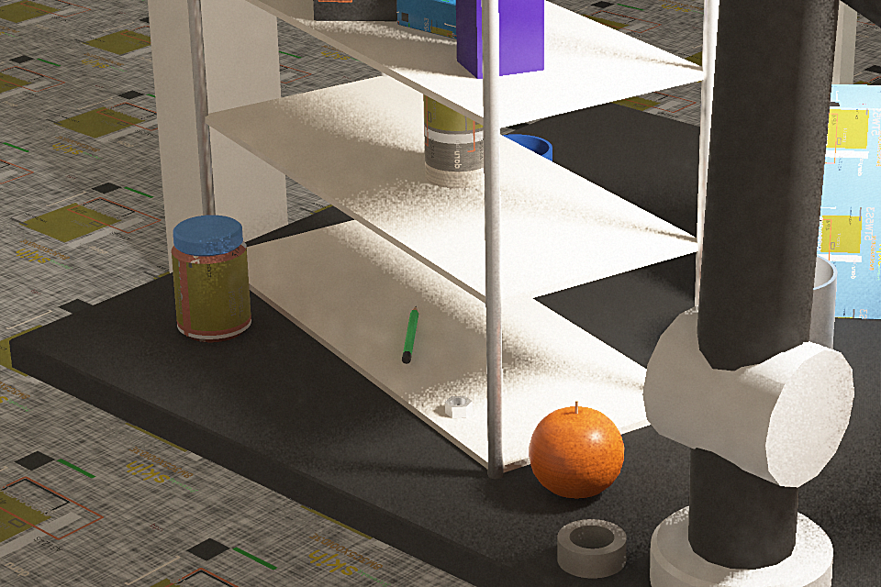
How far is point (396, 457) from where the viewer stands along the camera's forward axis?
5.517 feet

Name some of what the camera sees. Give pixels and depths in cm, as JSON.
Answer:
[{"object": "pencil", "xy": [410, 336], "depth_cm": 184.7}]

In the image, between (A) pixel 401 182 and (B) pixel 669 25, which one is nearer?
(A) pixel 401 182

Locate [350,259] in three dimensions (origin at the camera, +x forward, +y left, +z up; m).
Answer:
(2.017, 0.085, 0.032)

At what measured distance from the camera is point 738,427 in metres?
1.392

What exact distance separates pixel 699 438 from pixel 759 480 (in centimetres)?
4.8

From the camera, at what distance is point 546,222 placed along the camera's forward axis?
1.725 metres

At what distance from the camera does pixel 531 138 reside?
209.0 centimetres

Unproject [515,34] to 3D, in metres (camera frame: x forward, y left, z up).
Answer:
(1.612, -0.056, 0.194)

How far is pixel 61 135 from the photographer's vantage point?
13.410ft

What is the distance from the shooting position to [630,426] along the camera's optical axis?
1.710m

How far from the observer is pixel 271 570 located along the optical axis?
266.1 centimetres

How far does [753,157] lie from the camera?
4.403 feet

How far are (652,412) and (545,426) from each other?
0.542 feet

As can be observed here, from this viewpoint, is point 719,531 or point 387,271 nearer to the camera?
point 719,531

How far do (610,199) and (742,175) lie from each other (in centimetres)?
41.9

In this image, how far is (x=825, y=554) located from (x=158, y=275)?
7.040 feet

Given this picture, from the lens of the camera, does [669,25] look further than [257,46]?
Yes
